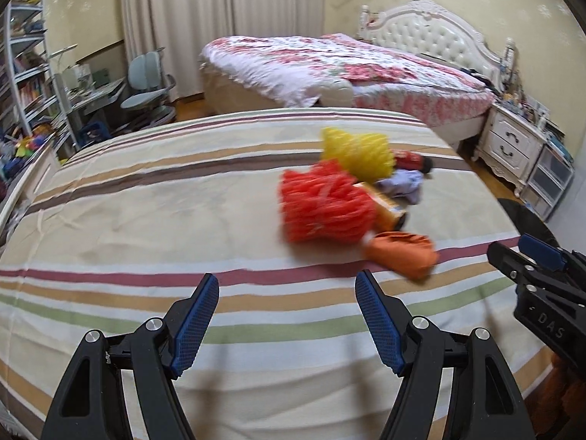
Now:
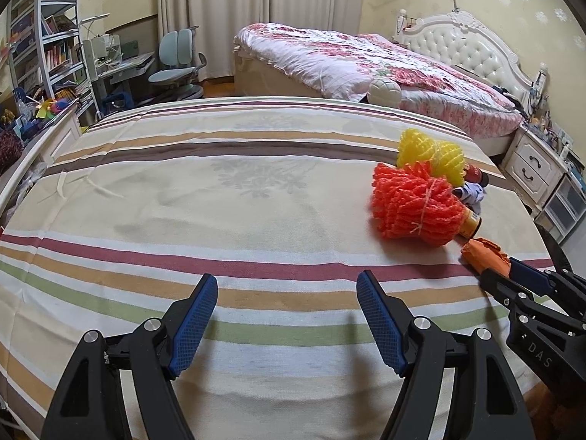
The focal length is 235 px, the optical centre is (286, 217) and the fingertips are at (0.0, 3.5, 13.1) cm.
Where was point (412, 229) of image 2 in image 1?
[311, 230]
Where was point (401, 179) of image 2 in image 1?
[299, 182]
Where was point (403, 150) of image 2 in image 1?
[325, 150]
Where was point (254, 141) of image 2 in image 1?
[187, 165]
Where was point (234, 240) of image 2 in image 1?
[162, 256]
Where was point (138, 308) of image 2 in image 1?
[95, 317]
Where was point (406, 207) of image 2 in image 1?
[300, 209]
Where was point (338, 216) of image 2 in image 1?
[250, 225]
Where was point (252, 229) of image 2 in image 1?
[176, 245]
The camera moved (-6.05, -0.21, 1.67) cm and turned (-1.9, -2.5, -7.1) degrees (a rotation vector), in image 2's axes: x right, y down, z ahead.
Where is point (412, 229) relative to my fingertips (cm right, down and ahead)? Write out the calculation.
In image 1: (311, 230)
Lens distortion: too large to triangulate
Depth ≈ 14.0 cm
Right of the camera ≈ 8.4 cm
Down from the camera ≈ 0.8 cm
From the fingertips = (right, down, depth) - fingertips = (8.4, 0.8, 14.0) - (0.0, 3.5, 13.1) = (8.4, -2.7, 0.9) cm
Is that point where the fingertips would close? no
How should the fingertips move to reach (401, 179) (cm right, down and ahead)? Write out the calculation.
In image 1: (299, 182)
Lens distortion: too large to triangulate
Depth ≈ 14.8 cm
Right of the camera ≈ 8.0 cm
Down from the camera ≈ -2.6 cm
From the fingertips = (right, down, depth) - fingertips = (8.0, -2.6, 14.8) - (0.0, 3.5, 13.1) = (8.0, -6.1, 1.7) cm
Is that point where the fingertips would close? no
